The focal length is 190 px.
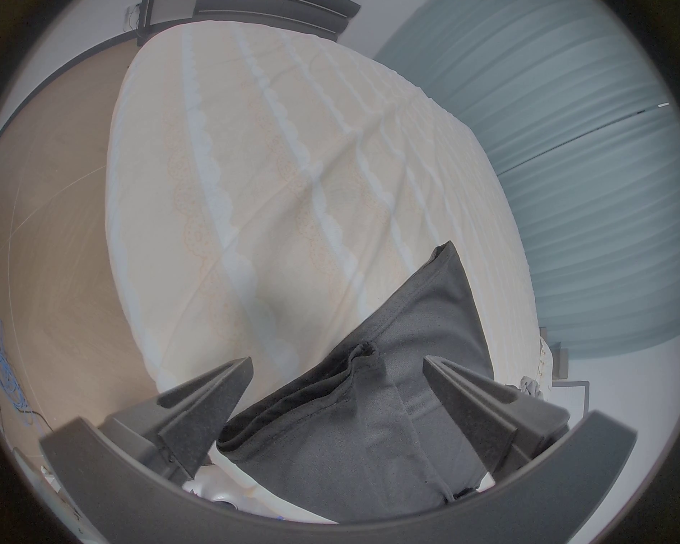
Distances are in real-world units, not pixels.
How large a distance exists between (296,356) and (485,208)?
1.879 feet

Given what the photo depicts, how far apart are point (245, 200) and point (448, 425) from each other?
0.316 m

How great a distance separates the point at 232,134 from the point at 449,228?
297 mm

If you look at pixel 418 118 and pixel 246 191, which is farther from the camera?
pixel 418 118

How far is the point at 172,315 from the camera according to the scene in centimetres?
8.1

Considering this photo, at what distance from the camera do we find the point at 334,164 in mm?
157

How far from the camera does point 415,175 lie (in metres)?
0.237

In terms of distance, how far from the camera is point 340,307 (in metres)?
0.138

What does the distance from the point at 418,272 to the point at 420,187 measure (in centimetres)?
13.1

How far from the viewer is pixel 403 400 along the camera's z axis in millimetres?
145

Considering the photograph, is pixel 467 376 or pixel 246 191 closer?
pixel 467 376

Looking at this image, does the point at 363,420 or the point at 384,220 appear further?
the point at 384,220

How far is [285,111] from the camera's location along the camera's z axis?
14.6cm

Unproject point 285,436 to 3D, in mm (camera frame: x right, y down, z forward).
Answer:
(-33, 99, 87)

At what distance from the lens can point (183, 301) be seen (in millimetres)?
86

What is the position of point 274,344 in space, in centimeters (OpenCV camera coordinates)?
(-4.1, 4.5, 10.8)

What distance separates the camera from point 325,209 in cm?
14.7

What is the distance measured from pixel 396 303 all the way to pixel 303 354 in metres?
0.094

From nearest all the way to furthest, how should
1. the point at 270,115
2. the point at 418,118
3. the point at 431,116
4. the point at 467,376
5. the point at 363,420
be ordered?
the point at 467,376
the point at 363,420
the point at 270,115
the point at 418,118
the point at 431,116

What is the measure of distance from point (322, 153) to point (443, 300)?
0.203 m

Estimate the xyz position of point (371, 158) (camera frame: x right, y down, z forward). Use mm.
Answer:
(36, -130, 192)

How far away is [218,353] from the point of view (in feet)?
0.296

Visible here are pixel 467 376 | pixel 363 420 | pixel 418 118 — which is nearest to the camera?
pixel 467 376
